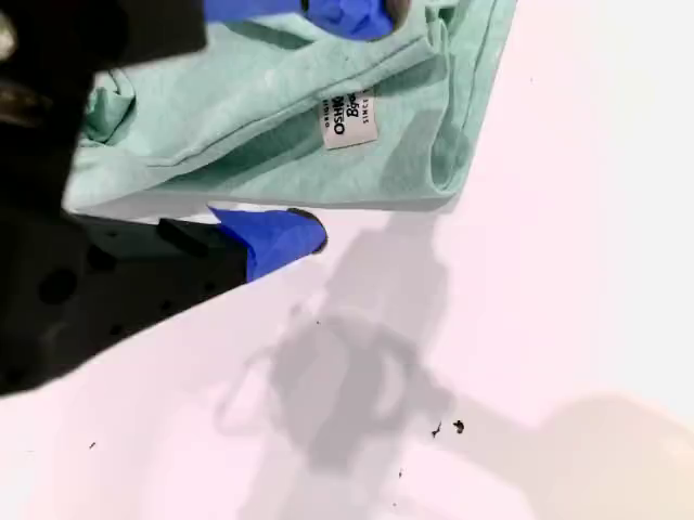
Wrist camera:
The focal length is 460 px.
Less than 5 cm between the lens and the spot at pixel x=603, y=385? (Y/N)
N
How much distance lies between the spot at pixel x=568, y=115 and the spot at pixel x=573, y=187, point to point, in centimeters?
around 2.1 cm
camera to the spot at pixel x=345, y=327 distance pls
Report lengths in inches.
around 5.8 in
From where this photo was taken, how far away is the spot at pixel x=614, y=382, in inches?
around 4.2 in
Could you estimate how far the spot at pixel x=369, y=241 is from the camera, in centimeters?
around 14.6 cm
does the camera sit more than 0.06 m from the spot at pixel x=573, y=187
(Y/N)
Y
